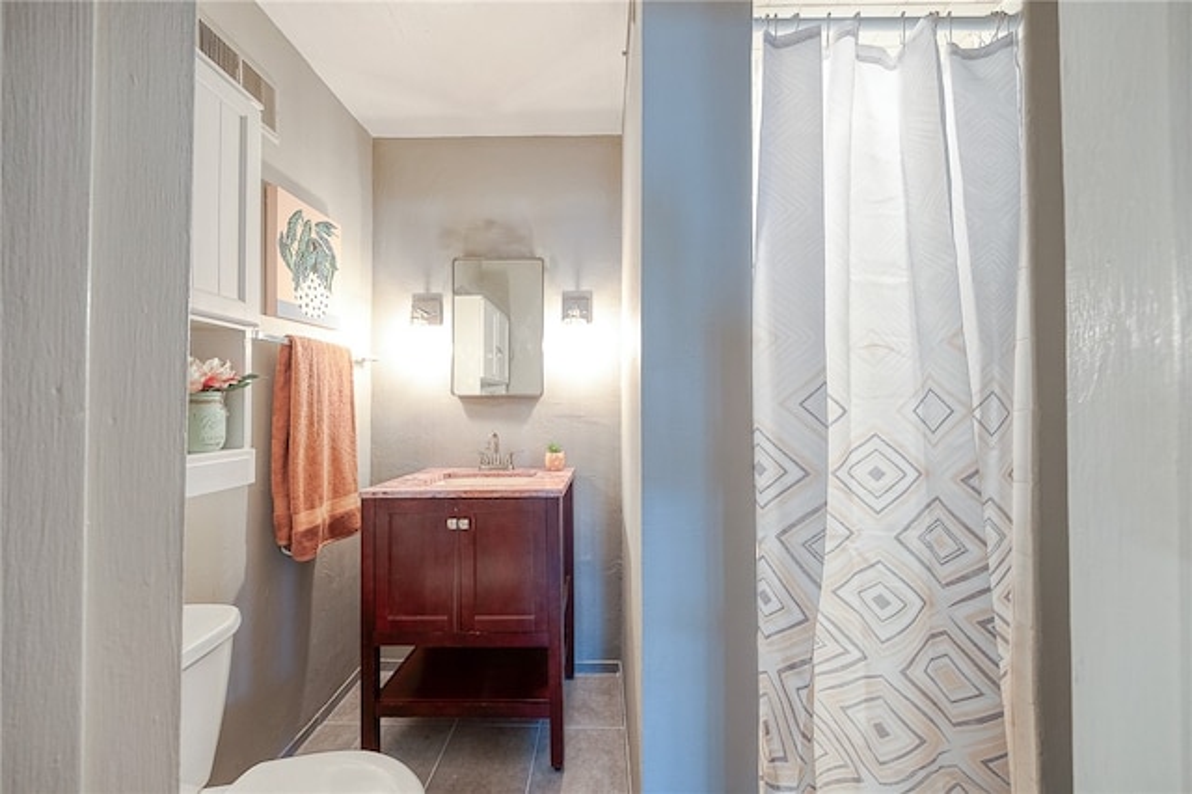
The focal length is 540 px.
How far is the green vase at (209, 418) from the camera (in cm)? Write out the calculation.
Edge pixels: (208, 391), (206, 452)
Real size ≈ 13.6 cm
Size in pixels = √((208 - 206)² + (452 - 391)²) = 61 px
Depth = focal length × real size / size in pixels = 540 × 13.6 / 61 = 120.4 cm
